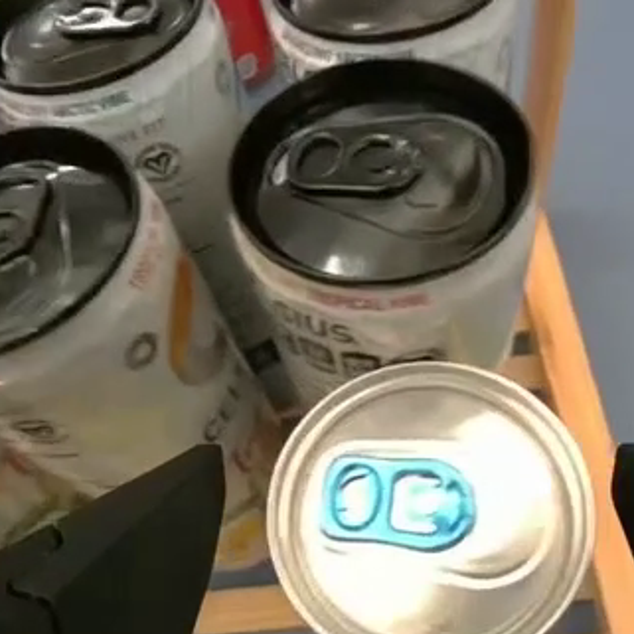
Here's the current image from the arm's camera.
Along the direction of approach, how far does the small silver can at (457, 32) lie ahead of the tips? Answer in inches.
2.6 inches
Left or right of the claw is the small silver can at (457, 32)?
right
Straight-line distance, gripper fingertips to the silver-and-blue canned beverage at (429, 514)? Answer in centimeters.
1.2 centimeters
